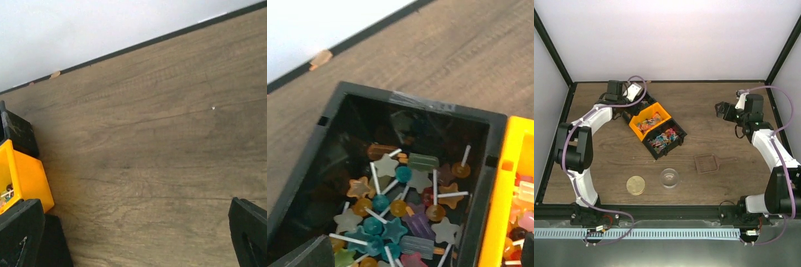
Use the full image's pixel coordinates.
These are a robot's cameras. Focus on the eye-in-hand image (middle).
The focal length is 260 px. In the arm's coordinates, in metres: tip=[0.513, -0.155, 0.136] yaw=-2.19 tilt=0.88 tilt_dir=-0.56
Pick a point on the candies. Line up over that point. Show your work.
Candies: at (394, 232)
Where the gripper would land: (438, 265)
Offset right in the image ≈ -0.034 m
Offset up in the image ≈ 0.024 m
Image right, in the arm's axes = (cos(yaw), sin(yaw)) = (cos(-2.19), sin(-2.19)) = (-0.580, -0.814)
Image up, in the arm's axes = (-sin(yaw), cos(yaw)) = (0.814, -0.580)
Move = offset right × image right + offset up × image up = -0.034 × (-0.580, -0.814) + 0.024 × (0.814, -0.580) = (0.039, 0.014) m
Goal = tip + move = (0.513, -0.155) + (0.039, 0.014) = (0.552, -0.141) m
Length of the move = √(0.039² + 0.014²) = 0.041 m
Lined up before moving (within 0.02 m)? 0.041 ≥ 0.02, so no
